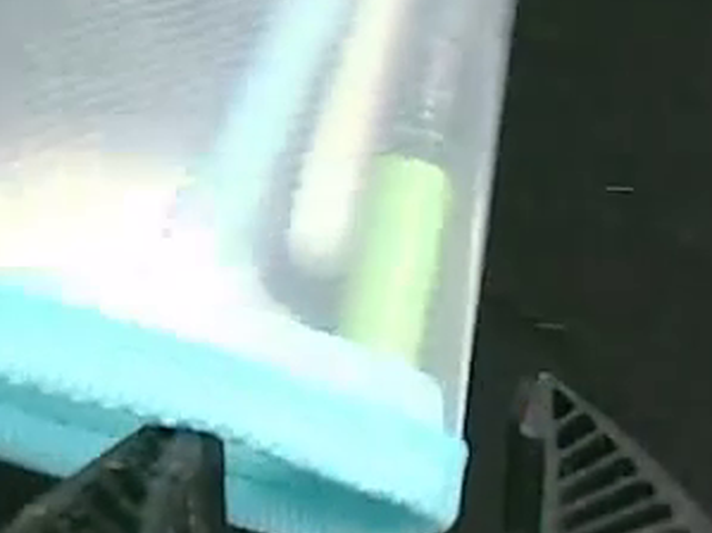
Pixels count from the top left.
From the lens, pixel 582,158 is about 9.4 inches away.
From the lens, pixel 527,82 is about 9.3 inches away.
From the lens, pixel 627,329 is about 9.3 inches away.
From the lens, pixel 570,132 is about 9.4 inches away.
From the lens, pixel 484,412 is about 8.3 inches away.
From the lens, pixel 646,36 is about 10.1 inches away.
